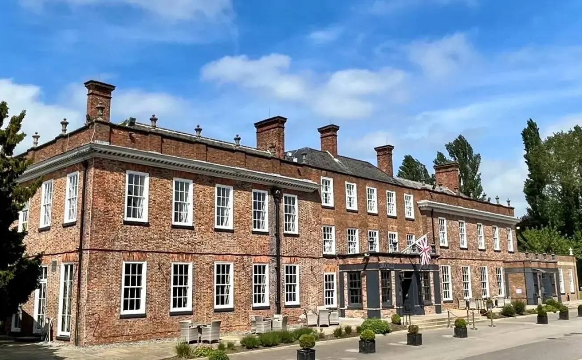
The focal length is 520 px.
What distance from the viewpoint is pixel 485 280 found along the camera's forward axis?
41136mm

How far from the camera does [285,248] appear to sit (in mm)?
26788

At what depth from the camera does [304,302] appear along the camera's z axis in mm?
27425

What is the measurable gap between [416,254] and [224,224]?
1289 centimetres

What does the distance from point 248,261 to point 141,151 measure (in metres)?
7.34

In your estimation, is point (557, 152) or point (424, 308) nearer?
point (424, 308)

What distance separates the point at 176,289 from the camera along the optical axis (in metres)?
21.7

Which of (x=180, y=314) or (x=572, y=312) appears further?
(x=572, y=312)

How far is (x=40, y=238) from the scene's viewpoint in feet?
74.0

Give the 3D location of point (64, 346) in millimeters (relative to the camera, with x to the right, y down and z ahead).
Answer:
(-8035, 5913, 18790)

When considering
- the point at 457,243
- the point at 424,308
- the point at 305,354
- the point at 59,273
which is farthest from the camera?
the point at 457,243

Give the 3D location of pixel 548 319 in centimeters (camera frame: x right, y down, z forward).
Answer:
(1518, 822, 3119)

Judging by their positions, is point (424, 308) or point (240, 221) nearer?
point (240, 221)

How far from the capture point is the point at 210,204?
23414 millimetres

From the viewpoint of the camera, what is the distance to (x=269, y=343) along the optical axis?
19516mm

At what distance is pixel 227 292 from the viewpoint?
23559mm

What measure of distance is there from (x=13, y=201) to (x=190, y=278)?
34.4ft

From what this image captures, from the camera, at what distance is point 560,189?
58593 millimetres

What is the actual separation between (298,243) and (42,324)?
40.6ft

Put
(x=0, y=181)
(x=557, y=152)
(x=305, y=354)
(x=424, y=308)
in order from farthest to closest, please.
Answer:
(x=557, y=152) → (x=424, y=308) → (x=305, y=354) → (x=0, y=181)

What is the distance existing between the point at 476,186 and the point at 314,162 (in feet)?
113

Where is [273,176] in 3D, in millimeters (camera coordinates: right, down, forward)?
(-885, -204, 26213)

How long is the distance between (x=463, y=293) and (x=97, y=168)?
93.7 feet
